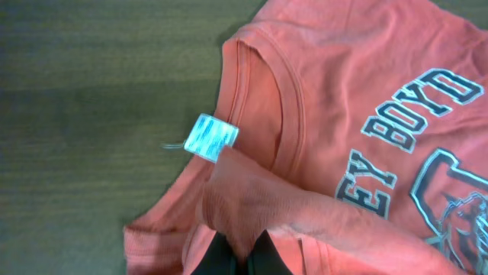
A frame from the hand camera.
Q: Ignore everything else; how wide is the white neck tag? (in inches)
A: 1.2 in.
